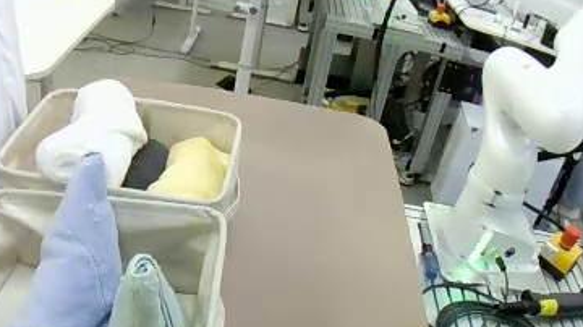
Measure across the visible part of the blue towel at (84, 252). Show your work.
Actual size ≈ 8.0 cm
Edges: (42, 243), (120, 261)
Apparent size = sqrt((120 - 42)^2 + (261 - 243)^2) = 80 px
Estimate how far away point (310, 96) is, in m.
2.62
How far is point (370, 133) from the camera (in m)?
1.12
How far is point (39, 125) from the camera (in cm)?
76.9
